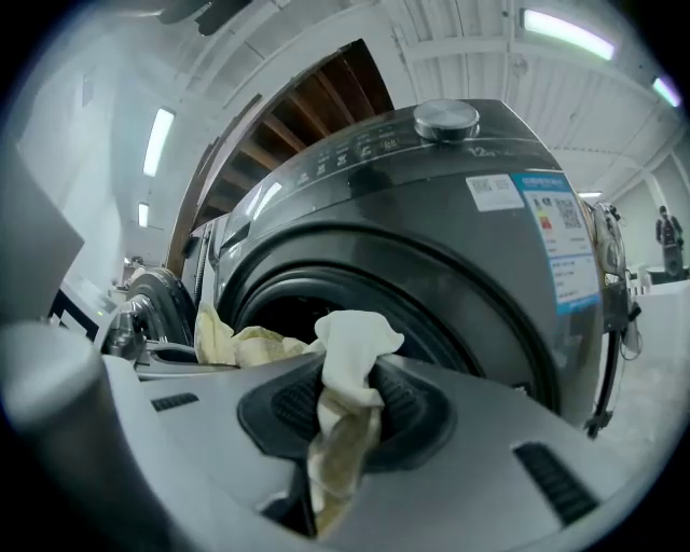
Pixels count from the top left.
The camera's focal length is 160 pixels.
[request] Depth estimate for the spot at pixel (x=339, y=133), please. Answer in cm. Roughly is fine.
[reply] approx. 18 cm
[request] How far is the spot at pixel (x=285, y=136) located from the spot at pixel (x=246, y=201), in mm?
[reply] approx. 1285 mm
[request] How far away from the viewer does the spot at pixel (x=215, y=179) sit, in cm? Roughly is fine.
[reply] approx. 96 cm
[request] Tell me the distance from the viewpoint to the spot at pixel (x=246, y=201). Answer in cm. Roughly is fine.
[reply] approx. 28 cm
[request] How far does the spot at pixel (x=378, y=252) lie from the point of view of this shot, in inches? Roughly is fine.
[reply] approx. 5 in
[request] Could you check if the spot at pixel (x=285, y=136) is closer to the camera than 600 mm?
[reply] no
